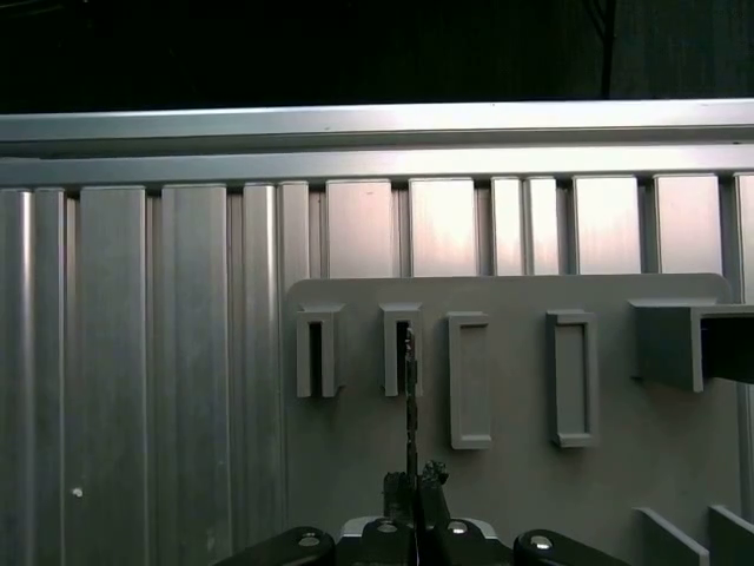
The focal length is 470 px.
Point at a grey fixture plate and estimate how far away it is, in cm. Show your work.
Pixel: (663, 453)
Edge pixels: (285, 423), (735, 417)
Span in pixels = sqrt((735 - 285)**2 + (423 - 417)**2) = 450 px
True span ~ 21.0 cm
Distance = focal length * true span / span in pixels = 470 * 21.0 / 450 = 21.9 cm
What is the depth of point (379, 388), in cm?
21.5
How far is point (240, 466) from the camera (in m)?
0.219
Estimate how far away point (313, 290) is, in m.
0.216
